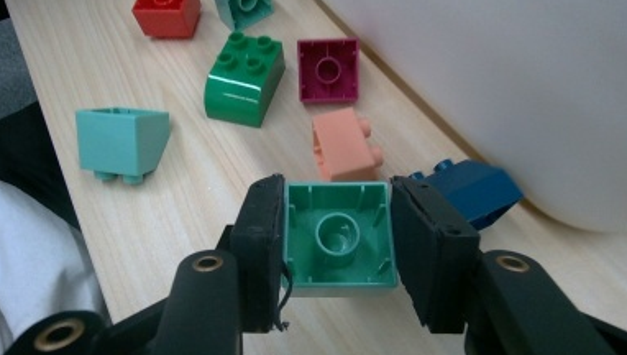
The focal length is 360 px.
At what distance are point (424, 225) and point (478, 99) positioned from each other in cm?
9.7

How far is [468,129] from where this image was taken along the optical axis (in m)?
0.17

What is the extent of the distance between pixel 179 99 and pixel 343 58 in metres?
0.10

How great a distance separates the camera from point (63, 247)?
19.6 cm

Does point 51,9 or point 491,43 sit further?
point 51,9

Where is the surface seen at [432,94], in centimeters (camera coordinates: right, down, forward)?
(5.8, -4.1, 17.6)

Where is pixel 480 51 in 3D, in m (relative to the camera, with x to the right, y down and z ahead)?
(0.063, -0.048, 0.136)

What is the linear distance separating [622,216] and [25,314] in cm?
26.6

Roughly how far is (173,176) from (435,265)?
14.8 cm

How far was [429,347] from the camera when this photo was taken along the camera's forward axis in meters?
0.14

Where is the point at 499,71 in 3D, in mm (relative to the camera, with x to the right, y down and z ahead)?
(69, -39, 133)

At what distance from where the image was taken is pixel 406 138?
18.9cm

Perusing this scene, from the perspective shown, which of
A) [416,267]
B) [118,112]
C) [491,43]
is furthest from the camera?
[118,112]

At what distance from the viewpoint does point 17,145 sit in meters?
0.28

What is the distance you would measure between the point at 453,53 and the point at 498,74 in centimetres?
2.2

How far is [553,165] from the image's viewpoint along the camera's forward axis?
0.14m

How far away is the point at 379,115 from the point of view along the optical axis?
19.6cm

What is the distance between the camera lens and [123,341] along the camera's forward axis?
0.06m

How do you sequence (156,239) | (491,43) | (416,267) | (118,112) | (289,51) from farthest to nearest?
(289,51), (118,112), (156,239), (491,43), (416,267)

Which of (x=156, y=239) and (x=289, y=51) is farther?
(x=289, y=51)

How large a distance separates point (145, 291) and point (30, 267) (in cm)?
8.3

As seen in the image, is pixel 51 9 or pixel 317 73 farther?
pixel 51 9

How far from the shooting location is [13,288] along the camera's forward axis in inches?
7.08
